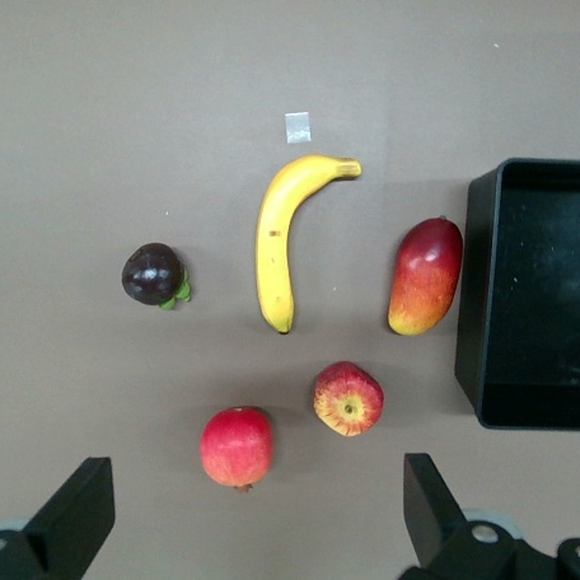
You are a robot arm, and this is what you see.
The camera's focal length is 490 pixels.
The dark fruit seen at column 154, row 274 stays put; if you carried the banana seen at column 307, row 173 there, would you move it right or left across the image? Left.
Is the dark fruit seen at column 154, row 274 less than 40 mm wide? No.
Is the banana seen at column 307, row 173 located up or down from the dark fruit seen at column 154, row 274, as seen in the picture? Up.
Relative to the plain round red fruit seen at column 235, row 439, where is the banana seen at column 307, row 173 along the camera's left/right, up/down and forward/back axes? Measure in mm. Right 70 mm, up 262 mm, back 9 mm.
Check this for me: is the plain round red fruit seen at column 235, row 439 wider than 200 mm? No.
